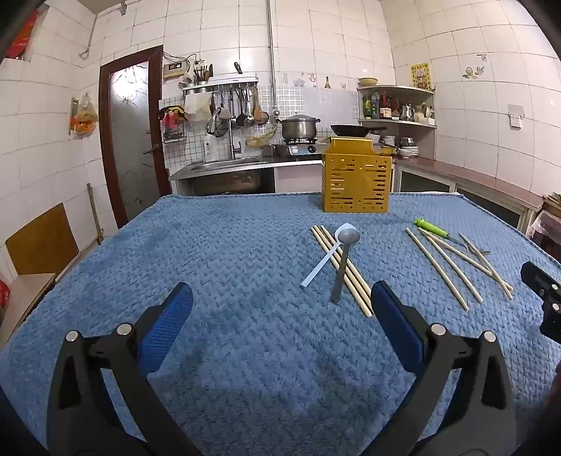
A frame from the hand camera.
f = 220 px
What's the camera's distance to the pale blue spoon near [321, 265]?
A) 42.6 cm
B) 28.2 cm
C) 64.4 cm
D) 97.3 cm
B) 28.2 cm

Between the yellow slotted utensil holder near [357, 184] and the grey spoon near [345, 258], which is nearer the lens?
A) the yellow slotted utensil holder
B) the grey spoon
B) the grey spoon

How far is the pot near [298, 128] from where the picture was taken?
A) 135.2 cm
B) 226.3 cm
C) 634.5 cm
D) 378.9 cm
A) 135.2 cm

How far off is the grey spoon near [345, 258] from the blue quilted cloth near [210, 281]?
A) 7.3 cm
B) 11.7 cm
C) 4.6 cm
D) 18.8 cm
D) 18.8 cm

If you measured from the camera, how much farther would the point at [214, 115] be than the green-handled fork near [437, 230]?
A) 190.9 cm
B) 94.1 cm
B) 94.1 cm

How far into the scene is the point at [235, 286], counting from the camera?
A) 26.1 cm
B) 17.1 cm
A) 26.1 cm

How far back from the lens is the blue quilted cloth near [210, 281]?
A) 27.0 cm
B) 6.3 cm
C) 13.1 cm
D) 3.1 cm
A) 27.0 cm

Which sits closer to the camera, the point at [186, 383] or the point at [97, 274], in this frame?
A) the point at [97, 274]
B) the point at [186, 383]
B) the point at [186, 383]

